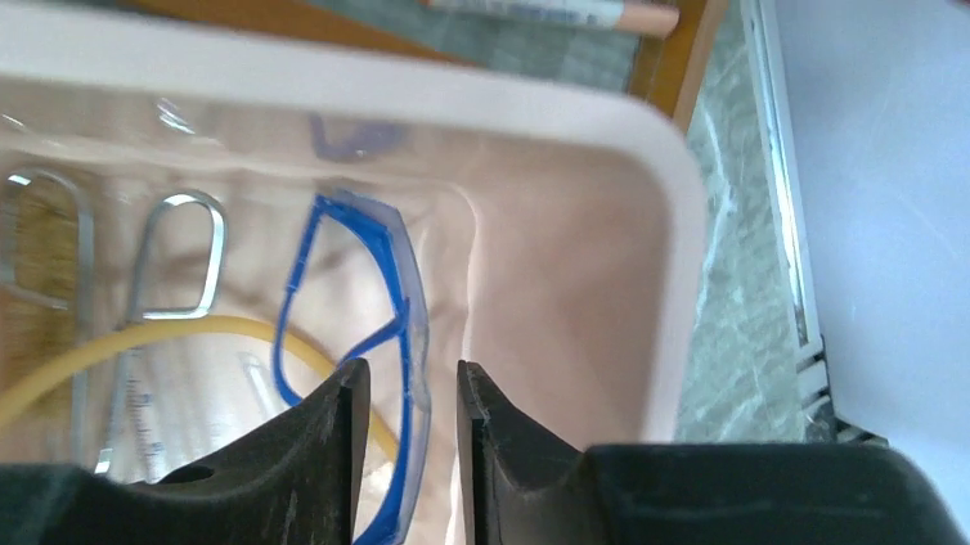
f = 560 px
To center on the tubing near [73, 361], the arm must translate left.
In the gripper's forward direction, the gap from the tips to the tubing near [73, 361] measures 2.5 centimetres.
